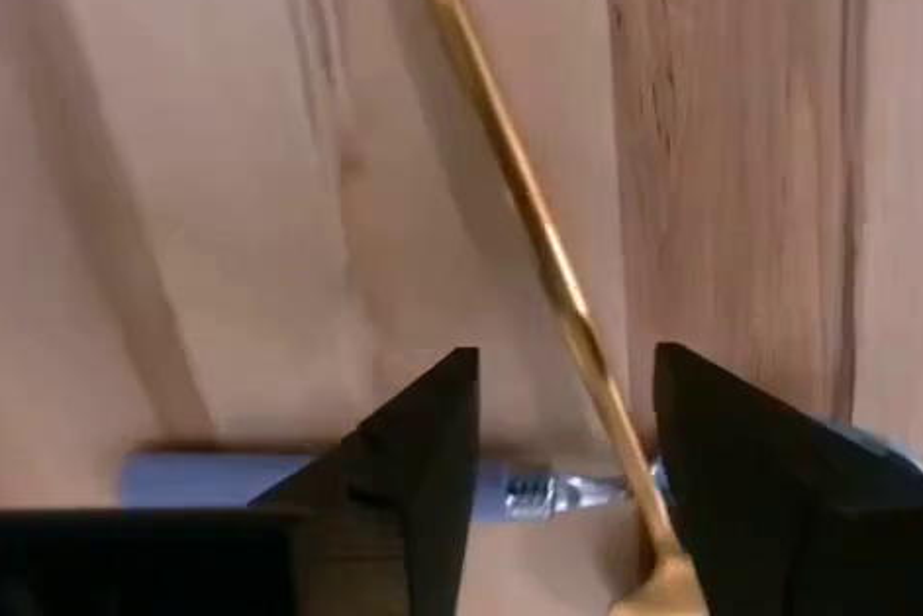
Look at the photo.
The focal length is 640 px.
left shift needed to align gripper with the purple-handled spoon seen at <224, 485>? -> yes
find the forward offset of the gold spoon seen at <528, 222> from the fingertips along the gripper's axis
In cm, please. -> 1.1
How far should the end effector advance along its axis to be level with the purple-handled spoon seen at <224, 485> in cm? -> 1.0
Find the gripper displacement, left-right and up-down in the camera view, that aligns it with the gold spoon seen at <528, 222>. In cm, please. Positive means left and up. -> +0.7, +2.3
